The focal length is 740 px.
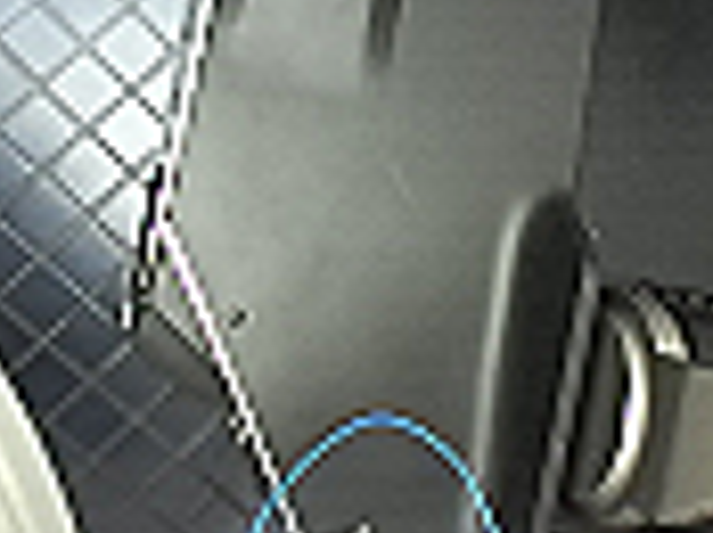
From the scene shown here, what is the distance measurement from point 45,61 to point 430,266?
0.397 metres

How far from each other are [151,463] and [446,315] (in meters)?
0.369

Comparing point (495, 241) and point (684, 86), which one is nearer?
point (495, 241)

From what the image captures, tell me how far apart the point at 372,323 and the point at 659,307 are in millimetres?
153

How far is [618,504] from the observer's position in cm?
34.4

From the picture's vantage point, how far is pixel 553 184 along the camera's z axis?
1.406 ft

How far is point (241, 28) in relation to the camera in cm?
40.7

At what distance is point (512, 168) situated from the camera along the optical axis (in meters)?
0.427

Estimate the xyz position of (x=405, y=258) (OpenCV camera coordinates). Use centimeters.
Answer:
(2.8, -0.5, 41.2)

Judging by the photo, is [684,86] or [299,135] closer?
[299,135]

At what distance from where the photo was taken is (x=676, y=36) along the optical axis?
0.501m

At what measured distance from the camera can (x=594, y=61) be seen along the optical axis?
48.3 cm

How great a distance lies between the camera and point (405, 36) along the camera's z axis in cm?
42.3

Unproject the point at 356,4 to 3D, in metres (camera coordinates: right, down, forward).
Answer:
(0.001, -0.147, 0.417)

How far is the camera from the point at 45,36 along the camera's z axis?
2.069 ft

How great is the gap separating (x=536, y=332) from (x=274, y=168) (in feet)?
0.556
